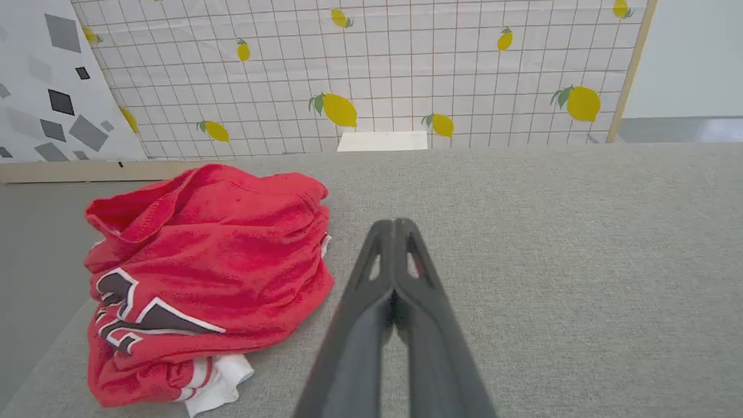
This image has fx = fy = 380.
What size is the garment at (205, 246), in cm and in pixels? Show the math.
Actual size ≈ 14.4 cm
Edges: (201, 166), (213, 385)
Size in pixels = sqrt((213 - 201)^2 + (385 - 166)^2) = 219 px
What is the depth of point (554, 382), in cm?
20.8
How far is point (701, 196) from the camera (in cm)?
33.1
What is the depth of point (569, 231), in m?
0.302
